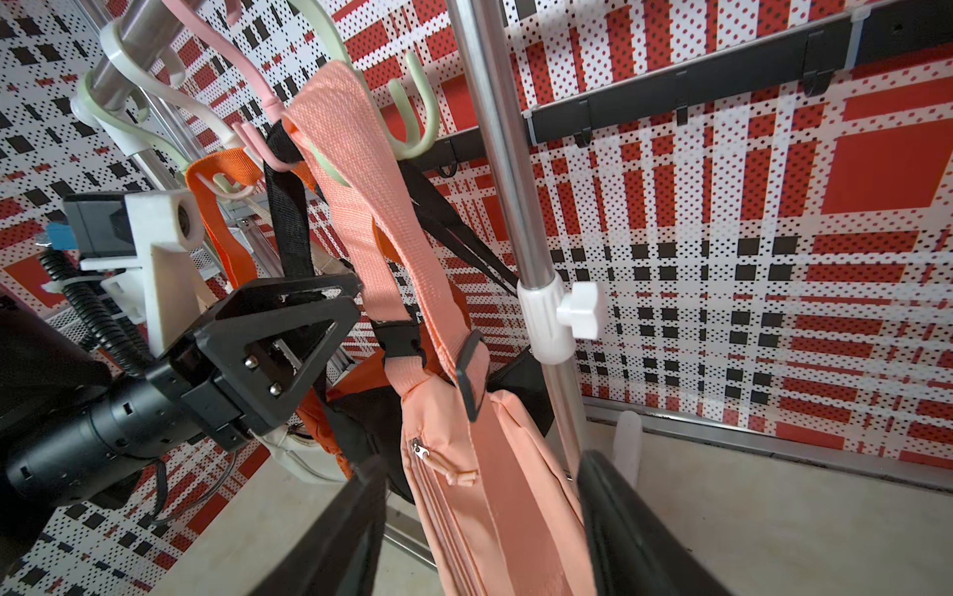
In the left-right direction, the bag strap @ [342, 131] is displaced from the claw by 0.072 m to the left.
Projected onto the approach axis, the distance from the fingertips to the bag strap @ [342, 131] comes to 0.125 m.
